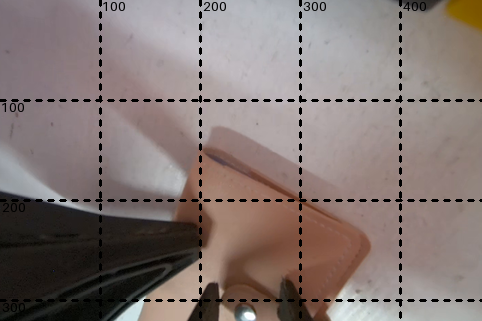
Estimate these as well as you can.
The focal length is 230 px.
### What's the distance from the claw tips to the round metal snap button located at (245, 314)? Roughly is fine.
1 centimeter

